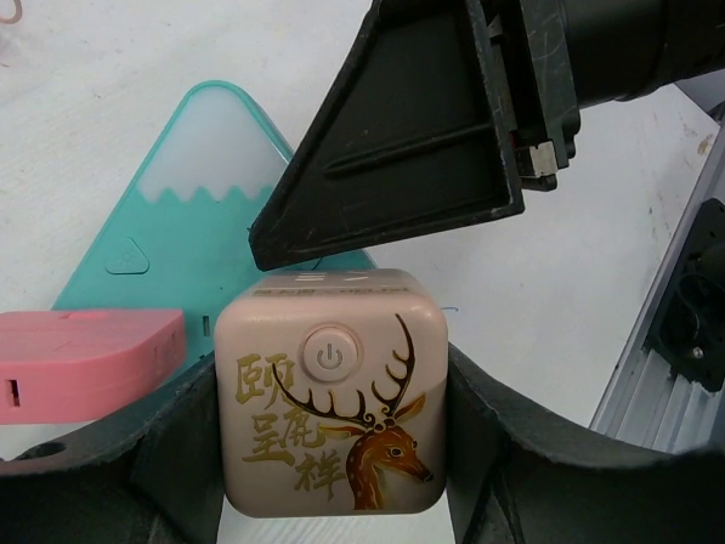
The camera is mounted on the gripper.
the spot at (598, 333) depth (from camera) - 37 cm.
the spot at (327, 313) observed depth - 11 cm.
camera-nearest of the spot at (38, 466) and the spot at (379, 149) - The spot at (38, 466).
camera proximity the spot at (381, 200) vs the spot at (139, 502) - The spot at (139, 502).
